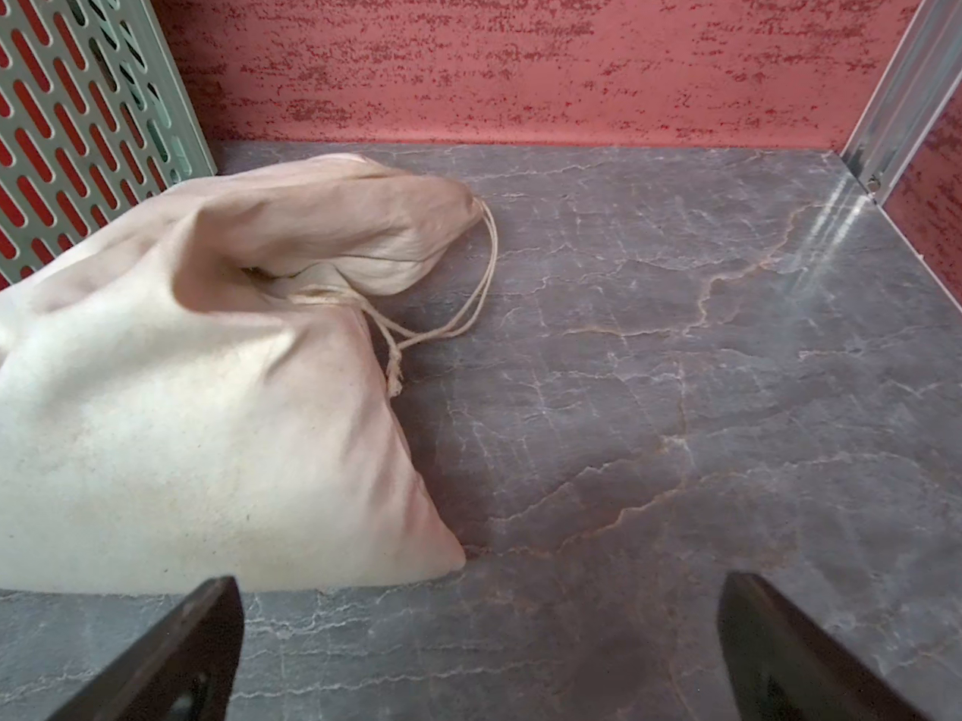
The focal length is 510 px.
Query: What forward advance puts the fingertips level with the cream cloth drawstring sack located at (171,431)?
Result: Approx. 4.4 cm
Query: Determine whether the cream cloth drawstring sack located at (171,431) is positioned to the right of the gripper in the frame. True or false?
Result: False
